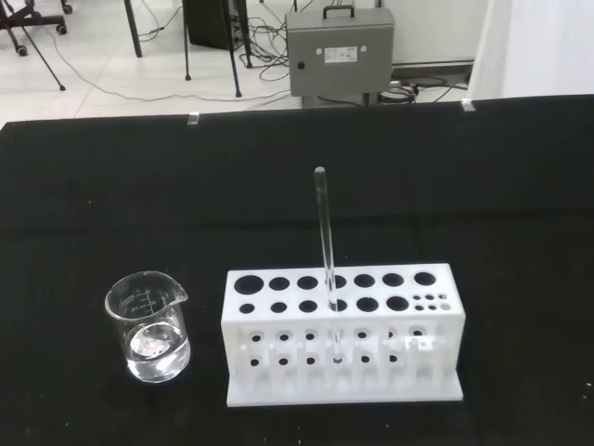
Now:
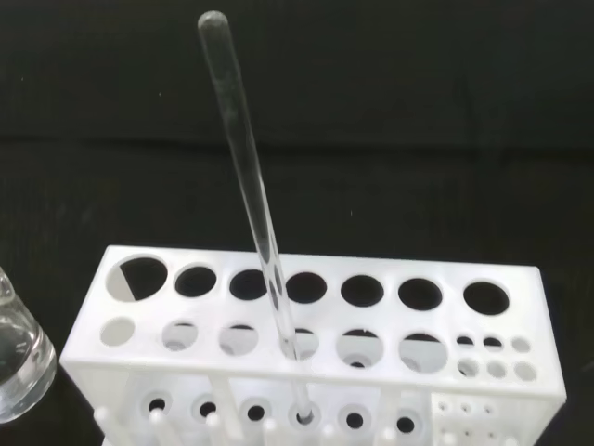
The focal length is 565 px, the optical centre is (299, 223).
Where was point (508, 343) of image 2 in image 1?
[436, 296]
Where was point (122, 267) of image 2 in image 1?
[238, 280]
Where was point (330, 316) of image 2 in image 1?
[351, 293]
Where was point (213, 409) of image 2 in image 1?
[286, 361]
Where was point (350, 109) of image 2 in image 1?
[335, 196]
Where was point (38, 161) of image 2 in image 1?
[142, 241]
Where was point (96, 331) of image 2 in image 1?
[236, 308]
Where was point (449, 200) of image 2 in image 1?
[403, 244]
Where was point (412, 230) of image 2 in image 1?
[383, 263]
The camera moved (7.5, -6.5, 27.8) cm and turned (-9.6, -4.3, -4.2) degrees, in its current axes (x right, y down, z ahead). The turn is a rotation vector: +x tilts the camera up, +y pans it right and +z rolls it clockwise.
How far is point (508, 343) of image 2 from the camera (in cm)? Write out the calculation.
Same point in image 1: (436, 296)
Lens distortion: small
Corrected for the turn = (436, 296) rotated by (9.6, 4.3, 4.2) degrees = (478, 213)
Parallax in y = 213 - 343 = -130 px
Pixels from centre = 213 - 223 = -10 px
Depth = (focal length × move down - pixels from centre × move ahead) / parallax = (565 × (-6.5) - (-10) × 27.8) / (-130) = (-3672.5 - (-278)) / (-130) = -3394.5 / (-130) = 26.1 cm
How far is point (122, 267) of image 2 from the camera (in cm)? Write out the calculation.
Same point in image 1: (238, 280)
Lens distortion: small
Corrected for the turn = (238, 280) rotated by (9.6, 4.3, 4.2) degrees = (280, 182)
Parallax in x = 280 - 122 = 158 px
Pixels from centre = 280 - 299 = -19 px
Depth = (focal length × move right - pixels from centre × move ahead) / parallax = (565 × 7.5 - (-19) × 27.8) / 158 = (4237.5 - (-528.2)) / 158 = 4765.7 / 158 = 30.2 cm
